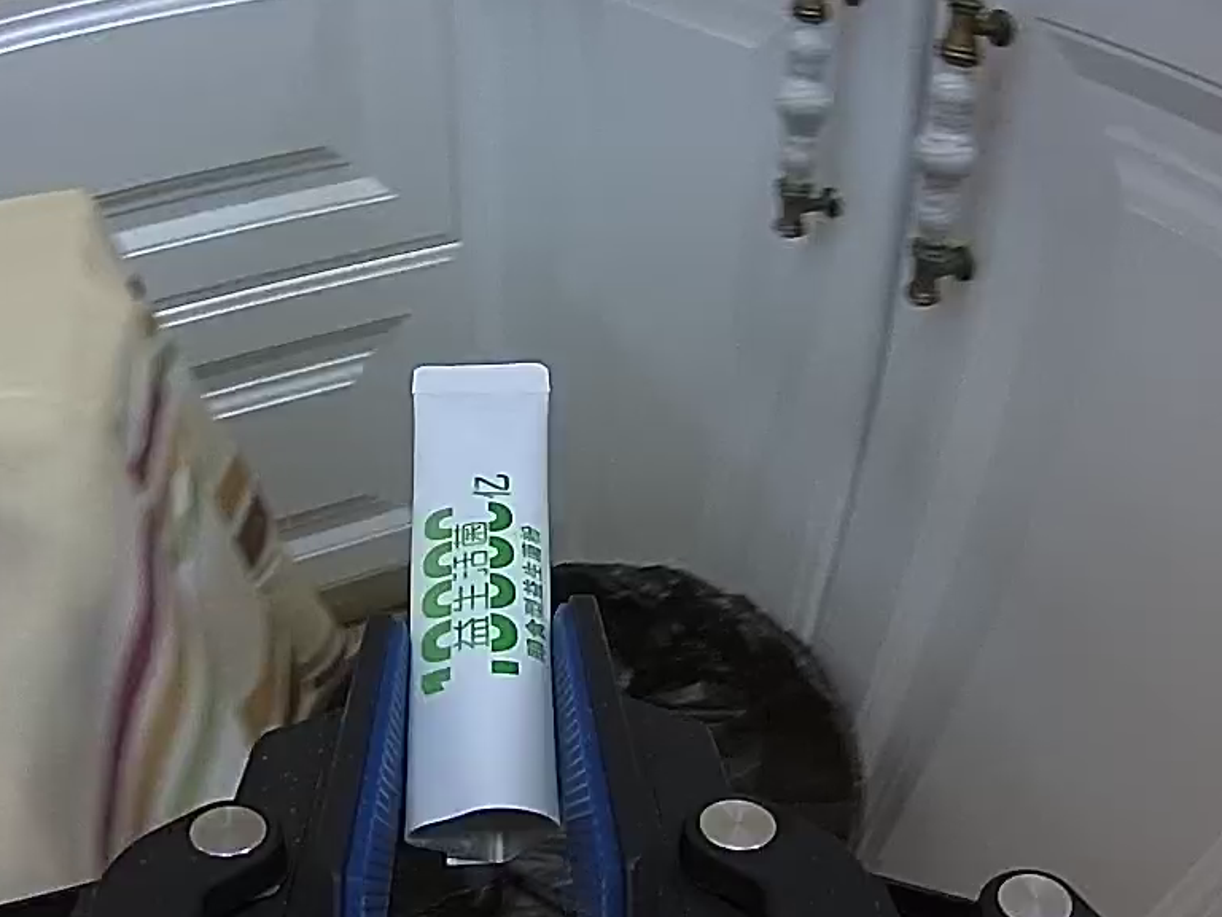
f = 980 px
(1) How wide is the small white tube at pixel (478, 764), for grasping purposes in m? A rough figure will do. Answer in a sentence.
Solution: The span of the small white tube at pixel (478, 764) from edge to edge is 0.02 metres.
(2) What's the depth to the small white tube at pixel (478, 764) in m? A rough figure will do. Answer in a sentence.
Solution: Along the camera's viewing axis, the small white tube at pixel (478, 764) is 0.11 metres out.
